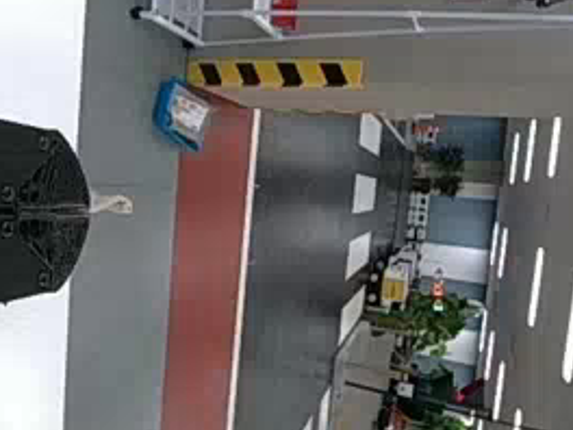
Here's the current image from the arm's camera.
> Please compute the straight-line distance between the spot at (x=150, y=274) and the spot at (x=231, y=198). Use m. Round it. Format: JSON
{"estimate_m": 0.86}
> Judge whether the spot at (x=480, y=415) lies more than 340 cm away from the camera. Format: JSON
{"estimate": true}
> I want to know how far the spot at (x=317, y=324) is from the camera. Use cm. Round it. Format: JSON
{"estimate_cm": 537}
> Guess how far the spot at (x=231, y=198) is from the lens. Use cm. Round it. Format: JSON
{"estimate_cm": 277}
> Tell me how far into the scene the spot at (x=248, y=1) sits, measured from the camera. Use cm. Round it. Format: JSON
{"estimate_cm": 201}
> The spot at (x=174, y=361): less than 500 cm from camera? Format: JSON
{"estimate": true}
